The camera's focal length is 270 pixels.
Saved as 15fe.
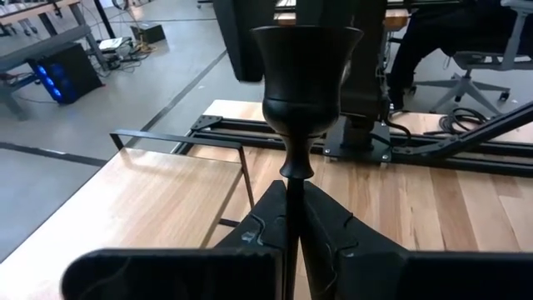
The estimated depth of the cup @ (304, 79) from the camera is 3.3 inches.
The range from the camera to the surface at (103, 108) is 104.8 inches.
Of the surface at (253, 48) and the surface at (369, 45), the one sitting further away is the surface at (369, 45).
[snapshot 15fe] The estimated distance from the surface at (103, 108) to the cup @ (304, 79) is 121.5 inches.
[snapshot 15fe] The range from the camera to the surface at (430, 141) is 21.8 inches.
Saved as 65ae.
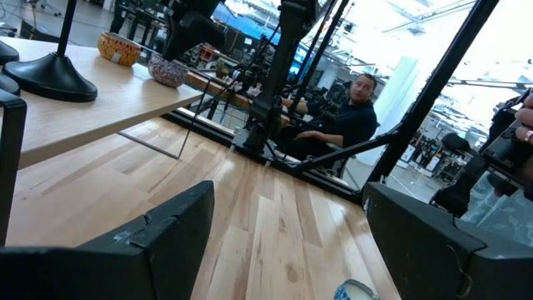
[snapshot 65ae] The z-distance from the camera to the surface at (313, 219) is 23.0 inches.
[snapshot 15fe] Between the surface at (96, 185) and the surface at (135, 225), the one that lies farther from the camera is the surface at (96, 185).
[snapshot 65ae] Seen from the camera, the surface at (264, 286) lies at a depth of 13.6 inches.
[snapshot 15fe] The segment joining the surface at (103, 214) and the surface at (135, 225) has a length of 1.9 inches.
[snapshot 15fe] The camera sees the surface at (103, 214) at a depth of 12.4 inches.
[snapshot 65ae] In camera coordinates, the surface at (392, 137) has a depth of 29.4 inches.
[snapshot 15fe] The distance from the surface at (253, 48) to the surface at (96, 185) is 13.7 inches.
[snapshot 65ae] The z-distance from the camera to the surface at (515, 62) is 142.7 inches.
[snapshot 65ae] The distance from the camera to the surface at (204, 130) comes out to 30.6 inches.
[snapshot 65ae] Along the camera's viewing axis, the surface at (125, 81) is 14.7 inches out.
